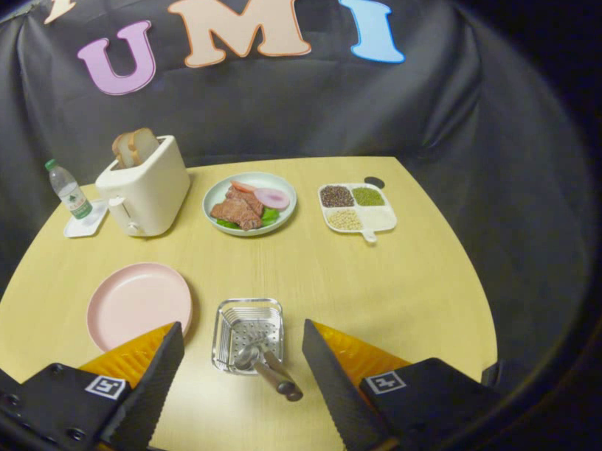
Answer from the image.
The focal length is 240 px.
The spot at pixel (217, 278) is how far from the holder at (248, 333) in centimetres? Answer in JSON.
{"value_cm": 13.9}

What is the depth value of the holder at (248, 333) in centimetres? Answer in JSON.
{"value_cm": 29.6}

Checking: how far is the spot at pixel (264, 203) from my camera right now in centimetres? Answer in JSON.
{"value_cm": 50.3}

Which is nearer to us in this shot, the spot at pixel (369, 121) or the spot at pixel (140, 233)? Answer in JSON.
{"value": "spot at pixel (140, 233)"}

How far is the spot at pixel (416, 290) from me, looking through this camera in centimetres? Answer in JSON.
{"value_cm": 39.1}

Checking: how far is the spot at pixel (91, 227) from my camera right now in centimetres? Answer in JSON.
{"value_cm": 44.3}

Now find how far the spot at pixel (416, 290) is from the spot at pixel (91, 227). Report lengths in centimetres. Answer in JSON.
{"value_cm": 75.5}

